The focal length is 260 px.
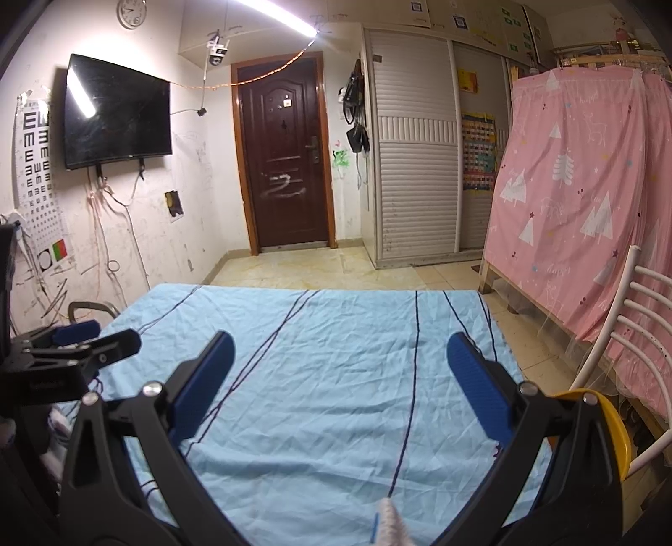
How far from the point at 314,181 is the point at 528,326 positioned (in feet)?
7.276

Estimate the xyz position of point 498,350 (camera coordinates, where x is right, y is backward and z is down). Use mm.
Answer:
(175, -237, 94)

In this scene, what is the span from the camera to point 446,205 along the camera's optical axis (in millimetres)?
1985

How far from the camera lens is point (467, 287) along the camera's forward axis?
176.9 centimetres

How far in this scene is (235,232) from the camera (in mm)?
2551

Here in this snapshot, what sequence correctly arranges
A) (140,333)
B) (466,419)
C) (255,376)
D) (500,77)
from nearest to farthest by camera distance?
1. (466,419)
2. (255,376)
3. (140,333)
4. (500,77)

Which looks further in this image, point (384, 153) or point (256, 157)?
point (256, 157)

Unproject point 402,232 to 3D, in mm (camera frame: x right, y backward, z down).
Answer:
(505, -2053, -266)

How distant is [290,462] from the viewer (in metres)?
0.149

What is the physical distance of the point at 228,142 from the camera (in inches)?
85.43

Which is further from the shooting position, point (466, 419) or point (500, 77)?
point (500, 77)

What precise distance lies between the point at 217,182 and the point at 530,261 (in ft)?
8.844

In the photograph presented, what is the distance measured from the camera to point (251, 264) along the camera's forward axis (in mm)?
2437

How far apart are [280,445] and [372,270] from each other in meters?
2.030

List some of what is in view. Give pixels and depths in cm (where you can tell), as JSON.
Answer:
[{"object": "white metal chair", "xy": [622, 336]}, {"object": "pink patterned curtain", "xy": [580, 202]}, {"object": "dark brown door", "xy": [286, 168], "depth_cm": 239.5}, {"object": "tiled floor", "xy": [294, 269], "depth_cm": 228.5}, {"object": "television", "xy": [118, 114]}]

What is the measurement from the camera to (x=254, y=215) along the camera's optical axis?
8.308 ft

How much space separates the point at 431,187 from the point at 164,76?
2260 millimetres

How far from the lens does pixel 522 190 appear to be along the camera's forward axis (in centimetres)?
118.7
